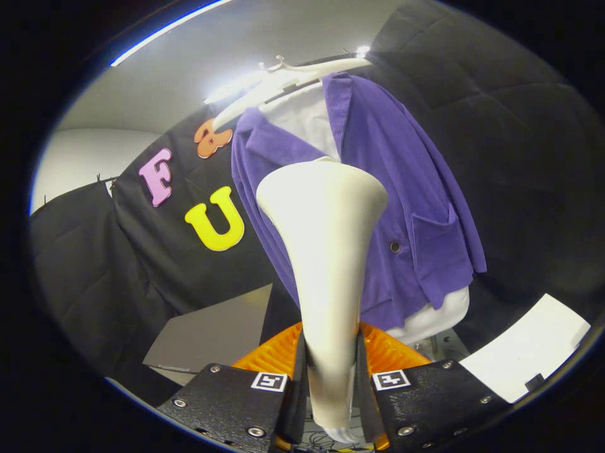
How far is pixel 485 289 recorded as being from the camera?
2.317 feet

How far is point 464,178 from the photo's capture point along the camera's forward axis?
646 mm

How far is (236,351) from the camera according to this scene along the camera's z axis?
12.35 inches

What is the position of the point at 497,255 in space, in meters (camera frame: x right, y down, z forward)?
(0.841, 0.138, 0.589)

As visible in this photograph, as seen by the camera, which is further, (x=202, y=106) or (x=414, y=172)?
(x=202, y=106)

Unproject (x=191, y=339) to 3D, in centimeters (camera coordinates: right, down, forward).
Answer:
(-32.2, 34.6, 42.6)

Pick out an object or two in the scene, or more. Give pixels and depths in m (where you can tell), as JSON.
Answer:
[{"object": "purple jacket", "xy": [399, 195]}, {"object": "garment steamer", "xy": [325, 251], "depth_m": 0.118}, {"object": "white shirt", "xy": [436, 318]}, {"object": "pale hanger", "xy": [292, 78]}, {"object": "white sheet", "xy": [527, 346]}]

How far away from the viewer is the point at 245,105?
310 millimetres

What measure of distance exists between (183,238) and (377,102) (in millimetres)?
976

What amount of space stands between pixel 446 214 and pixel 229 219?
82.2cm

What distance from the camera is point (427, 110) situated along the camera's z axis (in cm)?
62.5

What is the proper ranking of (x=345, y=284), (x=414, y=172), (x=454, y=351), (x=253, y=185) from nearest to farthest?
(x=345, y=284), (x=414, y=172), (x=253, y=185), (x=454, y=351)

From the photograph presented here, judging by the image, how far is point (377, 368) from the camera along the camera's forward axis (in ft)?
0.230

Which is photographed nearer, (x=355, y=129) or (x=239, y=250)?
(x=355, y=129)

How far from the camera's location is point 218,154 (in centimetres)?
84.6

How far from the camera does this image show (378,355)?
0.268ft

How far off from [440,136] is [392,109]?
650 mm

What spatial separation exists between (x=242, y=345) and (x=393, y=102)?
555 millimetres
